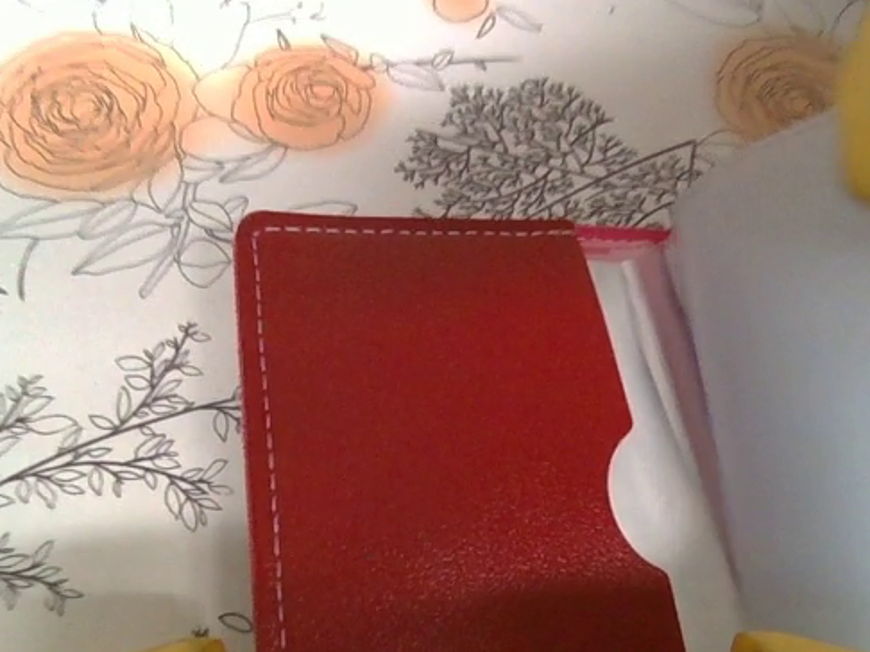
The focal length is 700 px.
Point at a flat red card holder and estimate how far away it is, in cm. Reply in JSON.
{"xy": [444, 554], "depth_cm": 9.7}
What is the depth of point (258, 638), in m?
0.089
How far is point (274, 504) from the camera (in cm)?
9.6
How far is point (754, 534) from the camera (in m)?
0.111
